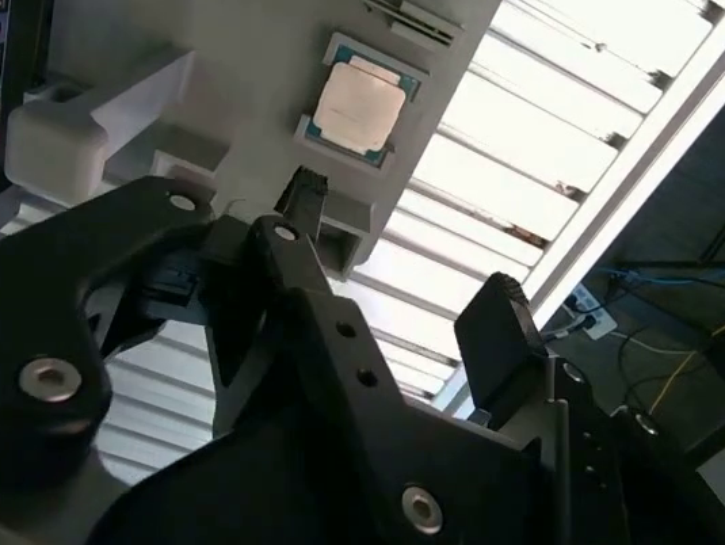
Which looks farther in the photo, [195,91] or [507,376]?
[195,91]

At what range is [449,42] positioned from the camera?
0.270 m

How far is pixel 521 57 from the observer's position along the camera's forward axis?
0.983ft

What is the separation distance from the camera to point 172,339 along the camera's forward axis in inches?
16.35

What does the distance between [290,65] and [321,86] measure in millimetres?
20

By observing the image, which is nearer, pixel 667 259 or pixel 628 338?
pixel 667 259

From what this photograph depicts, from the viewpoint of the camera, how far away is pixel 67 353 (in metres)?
0.066

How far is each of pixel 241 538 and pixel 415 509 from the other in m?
0.020

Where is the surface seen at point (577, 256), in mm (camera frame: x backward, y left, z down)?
(-366, -148, -11)

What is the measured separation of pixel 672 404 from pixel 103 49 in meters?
1.705

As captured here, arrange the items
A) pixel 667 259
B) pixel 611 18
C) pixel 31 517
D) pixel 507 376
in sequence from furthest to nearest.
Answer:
1. pixel 667 259
2. pixel 611 18
3. pixel 507 376
4. pixel 31 517

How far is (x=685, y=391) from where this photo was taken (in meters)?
1.512

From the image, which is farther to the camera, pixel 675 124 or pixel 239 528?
pixel 675 124

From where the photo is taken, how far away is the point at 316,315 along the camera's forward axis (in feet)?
0.289

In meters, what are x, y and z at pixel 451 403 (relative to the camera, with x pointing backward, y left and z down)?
(-0.445, -0.074, 0.109)

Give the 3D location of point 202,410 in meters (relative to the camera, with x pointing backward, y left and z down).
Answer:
(-0.457, 0.136, 0.117)

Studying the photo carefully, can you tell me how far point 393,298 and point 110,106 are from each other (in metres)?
0.232

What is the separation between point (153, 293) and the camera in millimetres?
101

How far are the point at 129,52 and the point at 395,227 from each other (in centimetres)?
18.7

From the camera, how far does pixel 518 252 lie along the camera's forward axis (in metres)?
0.367

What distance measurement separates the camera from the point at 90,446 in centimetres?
6.3

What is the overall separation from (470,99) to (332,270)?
12.9 cm

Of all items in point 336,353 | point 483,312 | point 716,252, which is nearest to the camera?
point 336,353
